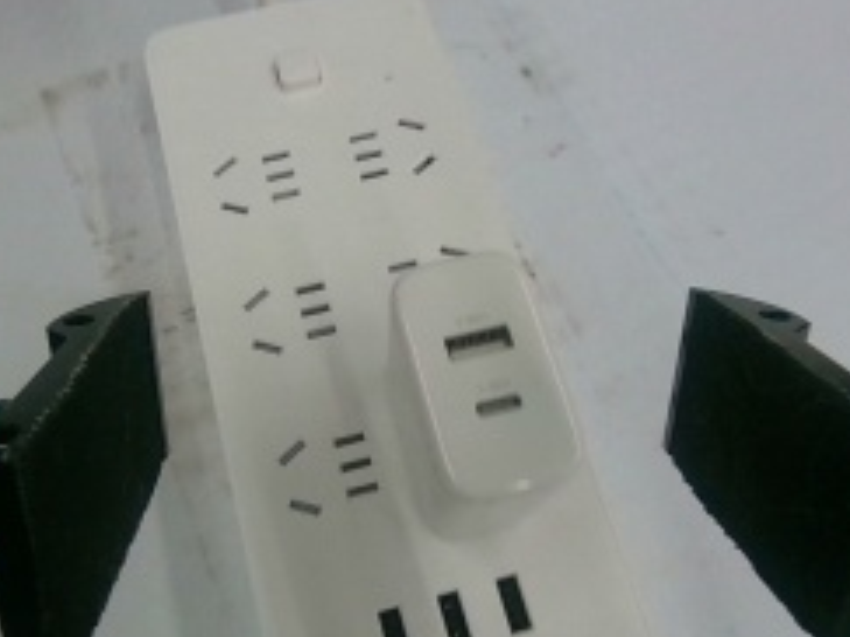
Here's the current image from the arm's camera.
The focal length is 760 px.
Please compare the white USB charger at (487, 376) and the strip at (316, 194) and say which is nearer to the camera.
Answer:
white USB charger
